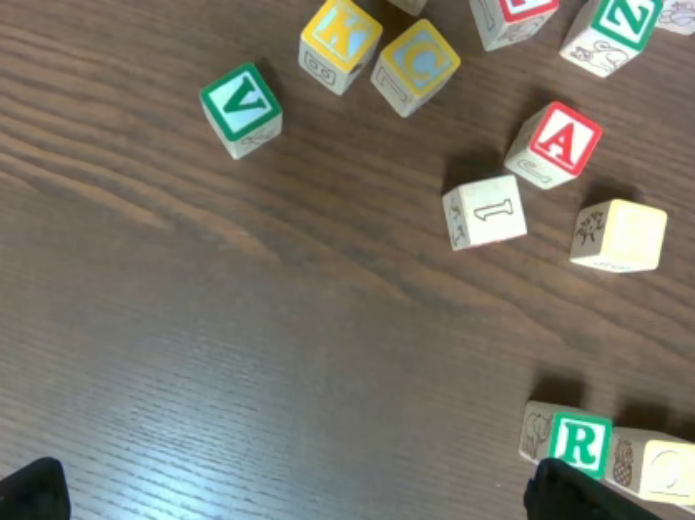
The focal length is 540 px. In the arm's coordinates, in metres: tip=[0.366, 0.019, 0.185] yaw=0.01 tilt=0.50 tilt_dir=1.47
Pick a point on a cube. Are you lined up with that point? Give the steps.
Cube: at (619, 231)
Spot straight below the gripper: (269, 377)
Gap right in the picture ≈ 0.171 m
Gap up in the picture ≈ 0.074 m
Picture right, in the arm's axes = (cos(yaw), sin(yaw)) = (cos(0.01), sin(0.01)) = (1.000, 0.010)
Picture up, in the arm's axes = (-sin(yaw), cos(yaw)) = (-0.010, 1.000)
Move = gap right × picture right + gap up × picture up = 0.171 × (1.000, 0.010) + 0.074 × (-0.010, 1.000) = (0.170, 0.076) m
Target = tip + move = (0.366, 0.019) + (0.170, 0.076) = (0.536, 0.095) m
Length of the move = √(0.170² + 0.076²) = 0.186 m
Lined up (within 0.02 m)? 0.186 ≥ 0.02, so no
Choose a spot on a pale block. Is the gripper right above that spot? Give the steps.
Pale block: at (483, 205)
Spot straight below the gripper: (269, 377)
Gap right in the picture ≈ 0.103 m
Gap up in the picture ≈ 0.087 m
Picture right, in the arm's axes = (cos(yaw), sin(yaw)) = (cos(0.01), sin(0.01)) = (1.000, 0.010)
Picture up, in the arm's axes = (-sin(yaw), cos(yaw)) = (-0.010, 1.000)
Move = gap right × picture right + gap up × picture up = 0.103 × (1.000, 0.010) + 0.087 × (-0.010, 1.000) = (0.102, 0.088) m
Target = tip + move = (0.366, 0.019) + (0.102, 0.088) = (0.468, 0.107) m
Length of the move = √(0.102² + 0.088²) = 0.135 m
Lined up (within 0.02 m)? 0.135 ≥ 0.02, so no
